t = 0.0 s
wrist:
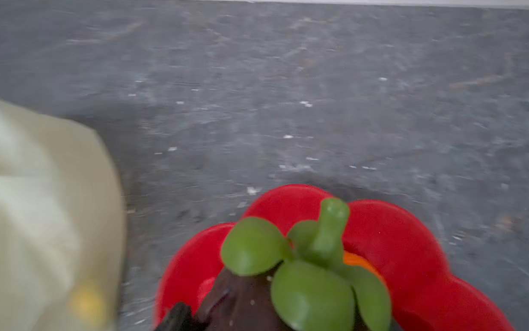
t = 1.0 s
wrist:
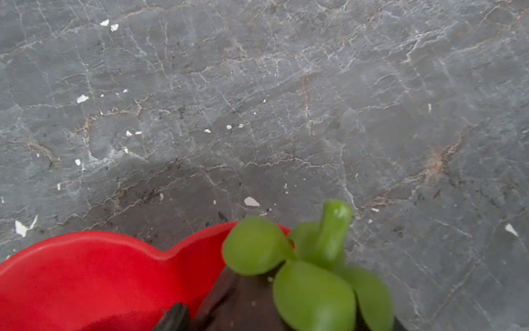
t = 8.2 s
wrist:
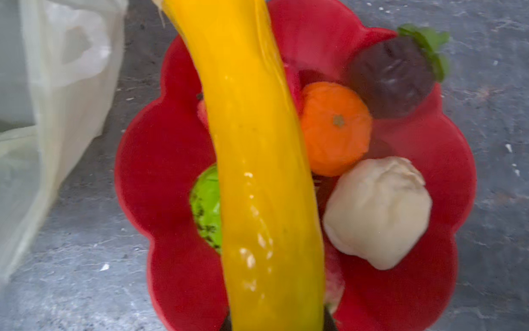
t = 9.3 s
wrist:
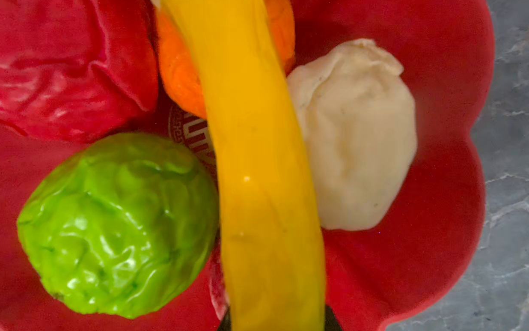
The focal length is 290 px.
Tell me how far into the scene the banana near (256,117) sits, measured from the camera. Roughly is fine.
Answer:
roughly 7 cm
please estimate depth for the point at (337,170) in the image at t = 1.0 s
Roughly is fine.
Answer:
roughly 18 cm
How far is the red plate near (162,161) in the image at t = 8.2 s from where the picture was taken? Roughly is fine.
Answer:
roughly 21 cm
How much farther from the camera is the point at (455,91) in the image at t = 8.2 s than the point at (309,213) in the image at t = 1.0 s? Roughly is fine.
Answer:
11 cm
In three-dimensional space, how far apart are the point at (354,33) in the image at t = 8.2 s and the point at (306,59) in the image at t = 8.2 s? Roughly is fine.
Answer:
roughly 4 cm
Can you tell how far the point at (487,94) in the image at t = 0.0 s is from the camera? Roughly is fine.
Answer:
roughly 34 cm
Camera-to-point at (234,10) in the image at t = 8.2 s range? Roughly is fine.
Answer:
roughly 7 cm
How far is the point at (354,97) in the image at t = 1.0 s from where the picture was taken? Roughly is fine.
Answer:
roughly 19 cm
